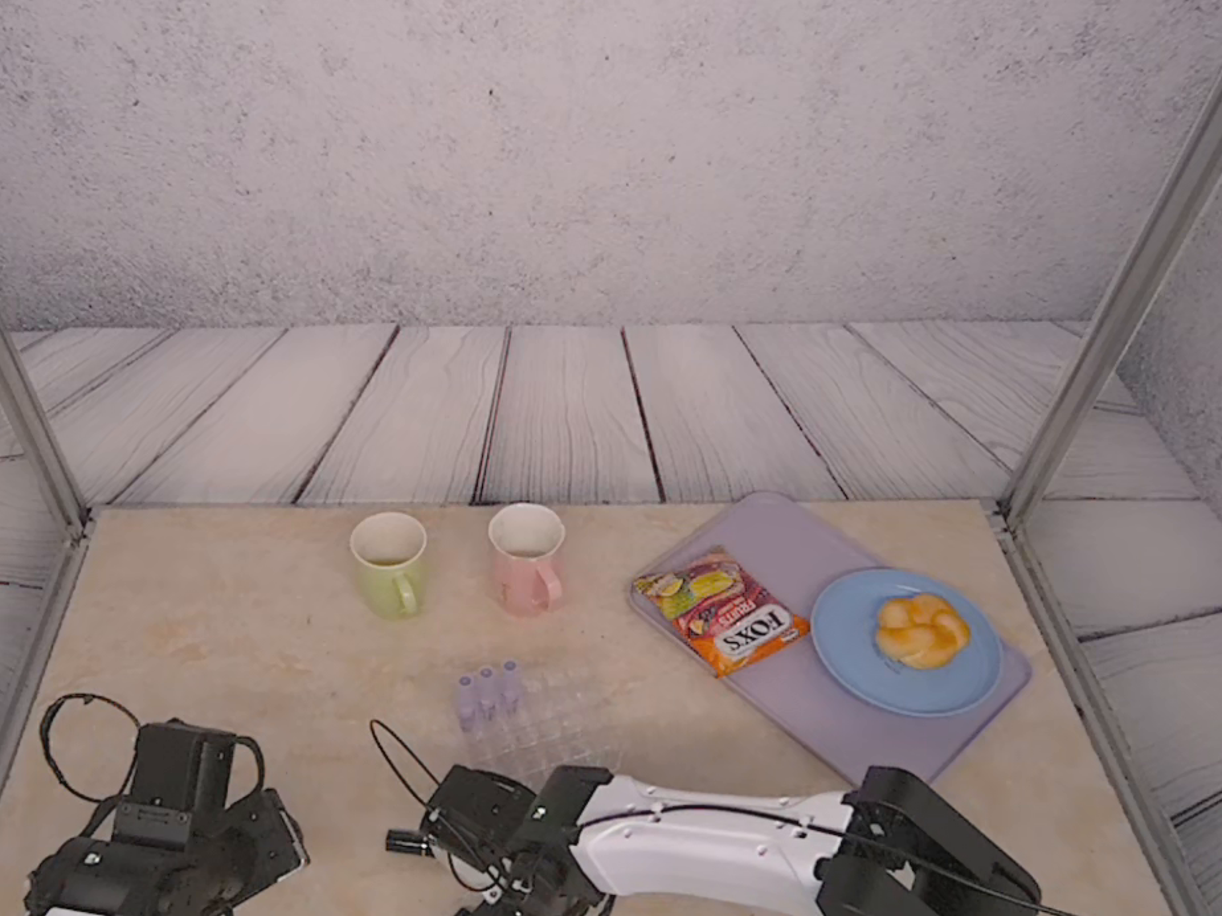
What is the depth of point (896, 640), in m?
1.062
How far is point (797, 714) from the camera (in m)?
1.038
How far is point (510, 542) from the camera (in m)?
1.088
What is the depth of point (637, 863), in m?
0.602
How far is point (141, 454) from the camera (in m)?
1.210
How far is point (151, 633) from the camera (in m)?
1.121
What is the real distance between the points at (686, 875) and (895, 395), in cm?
76.9
